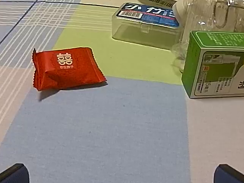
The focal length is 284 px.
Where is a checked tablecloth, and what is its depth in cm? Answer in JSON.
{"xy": [89, 144], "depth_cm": 21.5}
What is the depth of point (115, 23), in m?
0.323
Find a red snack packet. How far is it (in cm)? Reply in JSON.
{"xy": [67, 68], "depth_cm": 25.5}
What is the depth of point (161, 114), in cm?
24.2
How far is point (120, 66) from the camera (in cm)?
29.4
